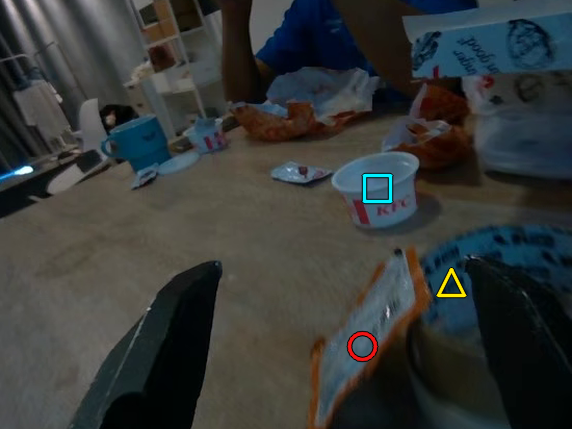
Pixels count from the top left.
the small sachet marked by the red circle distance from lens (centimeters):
17.5
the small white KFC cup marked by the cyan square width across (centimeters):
5.5
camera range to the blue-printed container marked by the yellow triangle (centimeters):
18.5
